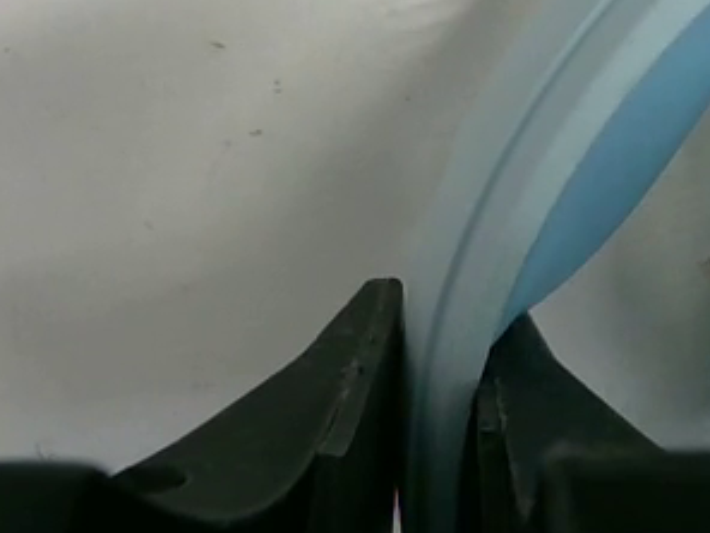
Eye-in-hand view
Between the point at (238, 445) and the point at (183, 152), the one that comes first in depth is the point at (238, 445).
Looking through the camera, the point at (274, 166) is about 18.5 centimetres away.
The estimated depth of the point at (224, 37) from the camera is 17.9 centimetres.
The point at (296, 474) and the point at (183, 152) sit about 11.8 centimetres from each other.
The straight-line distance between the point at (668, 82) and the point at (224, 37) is 9.8 centimetres.
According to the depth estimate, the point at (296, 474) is 7.6 centimetres from the camera.
